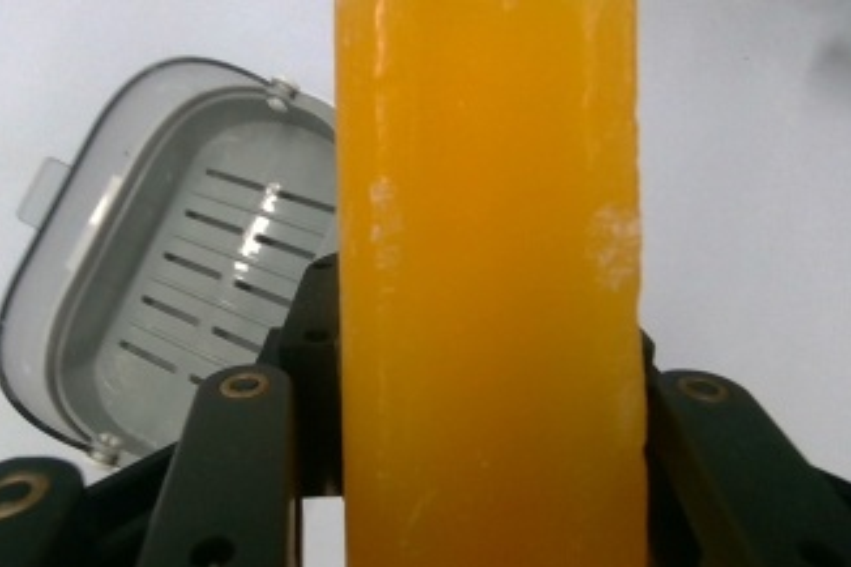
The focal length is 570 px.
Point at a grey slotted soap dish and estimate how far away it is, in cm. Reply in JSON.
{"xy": [165, 299], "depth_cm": 18.9}
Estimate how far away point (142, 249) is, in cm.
19.2
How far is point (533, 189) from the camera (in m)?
0.069
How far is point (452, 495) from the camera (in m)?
0.069
